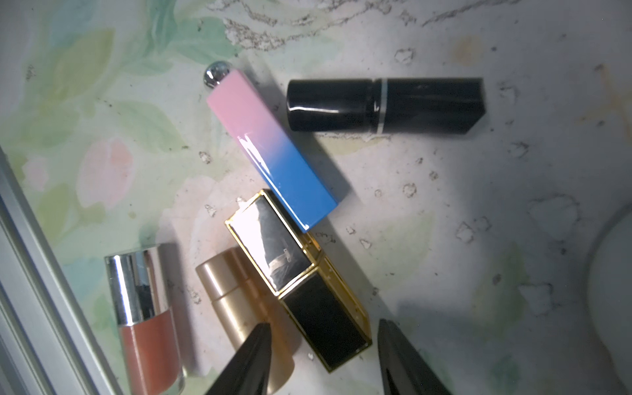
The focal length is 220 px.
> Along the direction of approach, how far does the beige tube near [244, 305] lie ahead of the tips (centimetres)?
0.8
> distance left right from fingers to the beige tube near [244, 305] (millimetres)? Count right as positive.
-34
